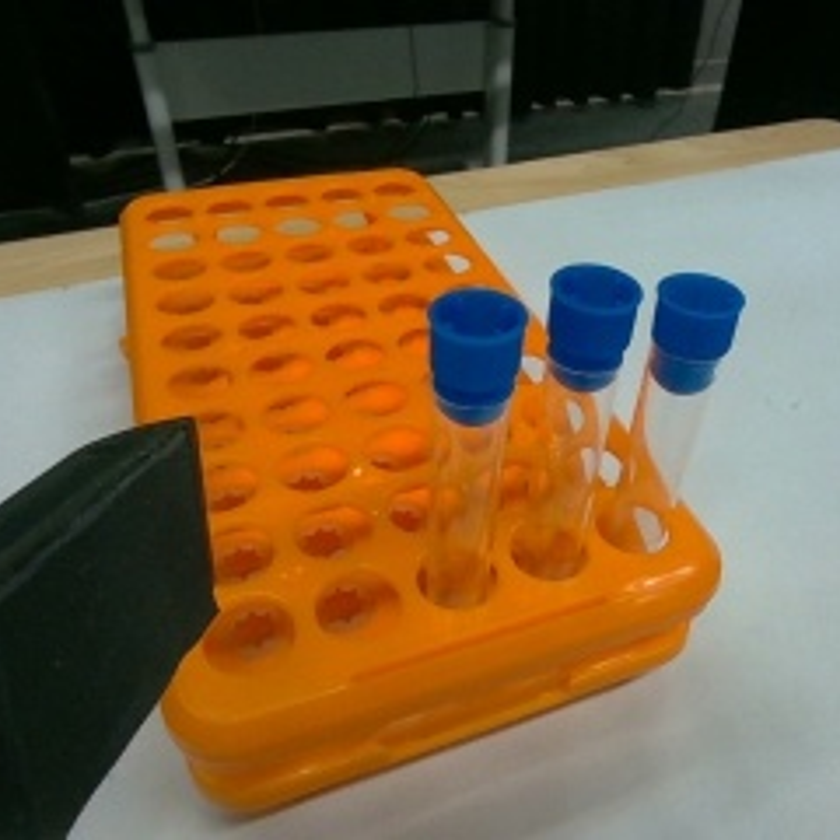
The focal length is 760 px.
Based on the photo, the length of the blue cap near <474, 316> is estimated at 2.3 cm.
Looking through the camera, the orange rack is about 14.9 cm away.
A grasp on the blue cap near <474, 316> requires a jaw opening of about 1.4 cm.
